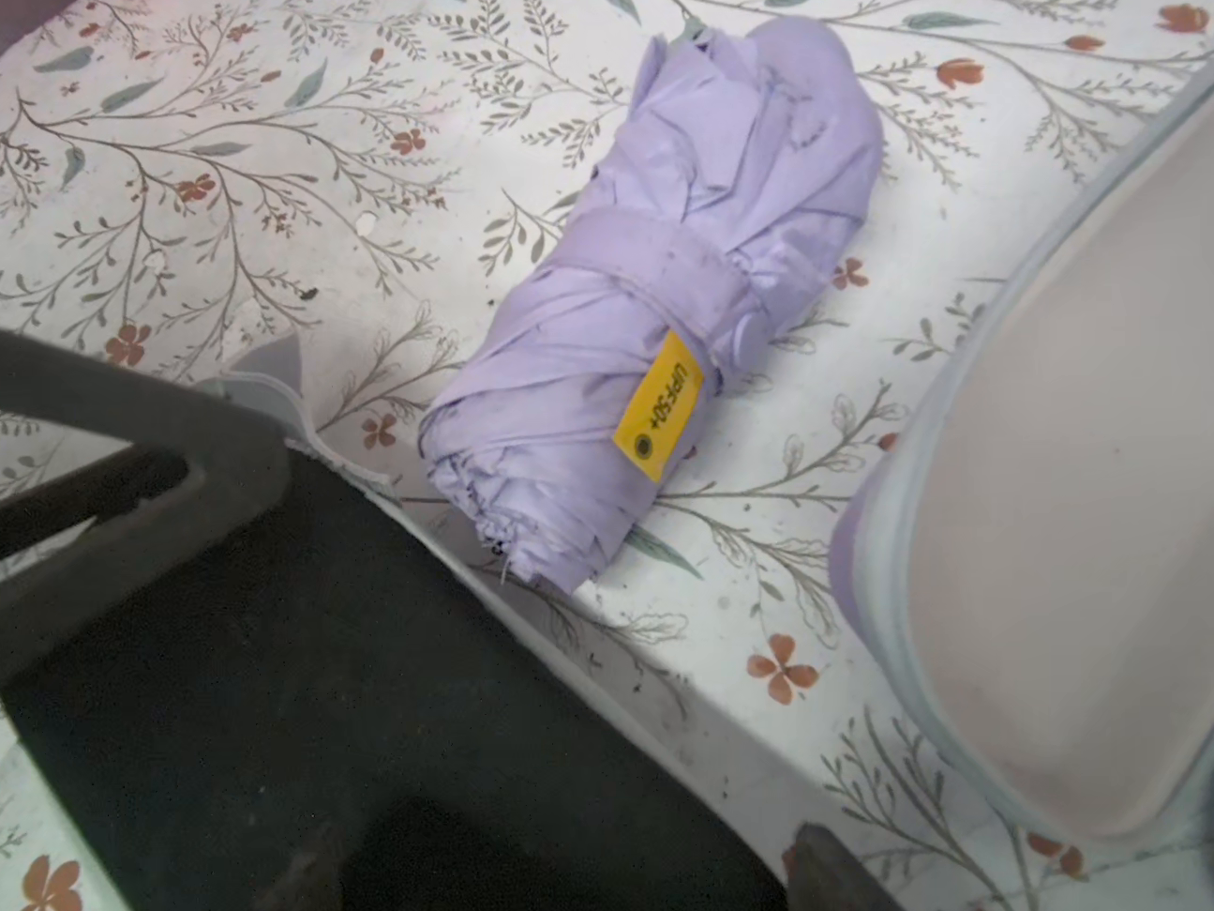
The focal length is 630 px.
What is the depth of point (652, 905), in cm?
9.5
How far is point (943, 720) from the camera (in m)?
0.101
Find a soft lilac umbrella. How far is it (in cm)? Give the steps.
Position in the image: (717, 216)
Opposite edges: (563, 236), (760, 356)
Apparent size = sqrt((760 - 563)^2 + (356 - 236)^2) = 231 px
Physical size: about 5.6 cm
Depth = focal length * physical size / apparent size = 630 * 5.6 / 231 = 15.3 cm
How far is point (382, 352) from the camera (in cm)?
20.7
